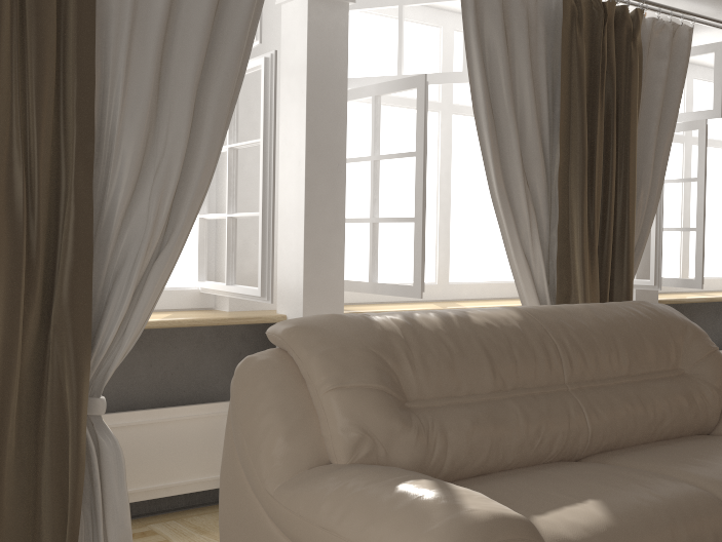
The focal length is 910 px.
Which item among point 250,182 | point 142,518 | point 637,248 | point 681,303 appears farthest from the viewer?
point 681,303

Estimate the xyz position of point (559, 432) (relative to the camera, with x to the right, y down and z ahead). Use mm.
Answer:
(592, 483, 2729)

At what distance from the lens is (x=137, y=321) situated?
2.84 meters

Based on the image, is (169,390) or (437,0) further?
(437,0)

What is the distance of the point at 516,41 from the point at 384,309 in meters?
1.30

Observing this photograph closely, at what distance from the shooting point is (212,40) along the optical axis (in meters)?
3.01

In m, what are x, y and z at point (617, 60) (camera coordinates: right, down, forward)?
(1.16, -0.95, 4.10)

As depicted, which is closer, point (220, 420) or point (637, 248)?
point (220, 420)

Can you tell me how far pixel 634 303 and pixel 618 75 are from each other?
1220 millimetres

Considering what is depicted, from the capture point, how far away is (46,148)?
260 cm

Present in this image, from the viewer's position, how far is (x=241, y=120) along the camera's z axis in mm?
3849

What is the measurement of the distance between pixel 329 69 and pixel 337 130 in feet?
0.81

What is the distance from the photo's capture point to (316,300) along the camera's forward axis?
12.0 ft

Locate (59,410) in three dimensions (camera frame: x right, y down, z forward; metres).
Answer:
(-0.88, 0.41, 2.67)

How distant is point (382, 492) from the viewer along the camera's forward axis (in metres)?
2.06

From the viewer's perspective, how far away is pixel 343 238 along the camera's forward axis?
3.74m

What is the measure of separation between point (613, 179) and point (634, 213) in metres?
0.19

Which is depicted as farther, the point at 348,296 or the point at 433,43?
the point at 433,43

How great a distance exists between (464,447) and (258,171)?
5.99ft

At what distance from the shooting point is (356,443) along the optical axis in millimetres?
2339

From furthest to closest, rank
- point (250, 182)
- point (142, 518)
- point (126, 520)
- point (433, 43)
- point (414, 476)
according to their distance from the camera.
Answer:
point (433, 43)
point (250, 182)
point (142, 518)
point (126, 520)
point (414, 476)

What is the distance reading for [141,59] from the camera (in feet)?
9.23

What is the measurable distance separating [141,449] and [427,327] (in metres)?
1.43
